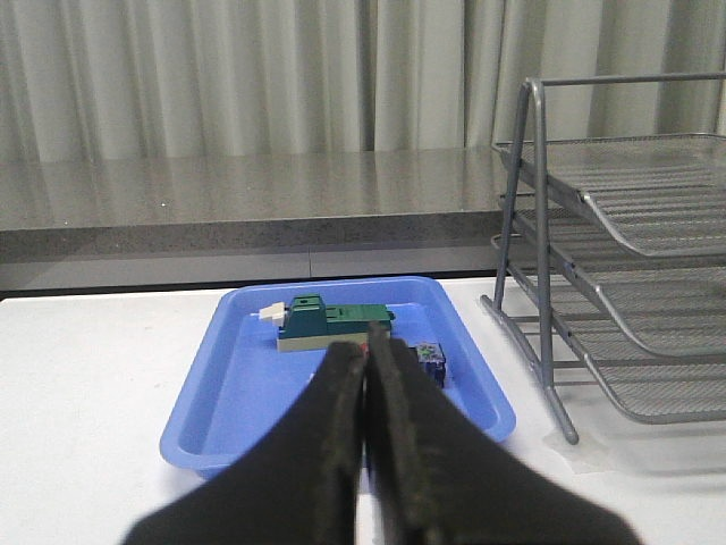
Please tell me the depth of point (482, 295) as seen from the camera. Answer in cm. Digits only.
68.0
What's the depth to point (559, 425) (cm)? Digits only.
43.8
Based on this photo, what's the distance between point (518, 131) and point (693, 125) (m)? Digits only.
1.002
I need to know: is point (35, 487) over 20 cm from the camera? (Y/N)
Y
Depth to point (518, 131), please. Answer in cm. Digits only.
52.8
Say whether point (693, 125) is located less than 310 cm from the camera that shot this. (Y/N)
Y
